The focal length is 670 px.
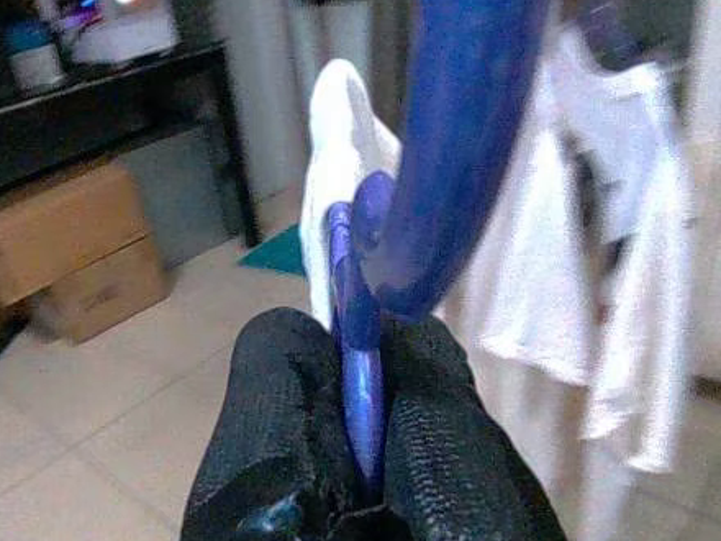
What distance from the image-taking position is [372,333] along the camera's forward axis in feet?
0.254

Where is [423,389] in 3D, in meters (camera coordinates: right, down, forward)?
(0.007, 0.013, 0.073)

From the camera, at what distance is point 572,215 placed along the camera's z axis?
61.9 cm

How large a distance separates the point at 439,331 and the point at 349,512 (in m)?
0.031

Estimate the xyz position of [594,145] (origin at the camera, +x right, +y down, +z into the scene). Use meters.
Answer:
(0.201, -0.108, 0.596)

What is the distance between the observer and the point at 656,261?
1.818ft

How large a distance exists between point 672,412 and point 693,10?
0.745 meters

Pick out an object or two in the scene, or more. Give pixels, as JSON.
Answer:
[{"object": "hanger", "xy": [484, 64]}]

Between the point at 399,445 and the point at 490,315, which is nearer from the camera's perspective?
the point at 399,445

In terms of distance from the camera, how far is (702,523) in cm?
106.9

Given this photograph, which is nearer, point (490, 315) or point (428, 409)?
point (428, 409)

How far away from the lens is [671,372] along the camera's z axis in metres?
0.584

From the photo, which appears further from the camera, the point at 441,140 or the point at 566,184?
the point at 566,184

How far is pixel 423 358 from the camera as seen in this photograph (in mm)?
79

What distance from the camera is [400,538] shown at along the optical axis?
6.0 centimetres

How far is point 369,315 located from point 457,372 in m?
0.013

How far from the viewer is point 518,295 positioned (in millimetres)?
628

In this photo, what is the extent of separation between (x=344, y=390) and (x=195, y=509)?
0.070 feet
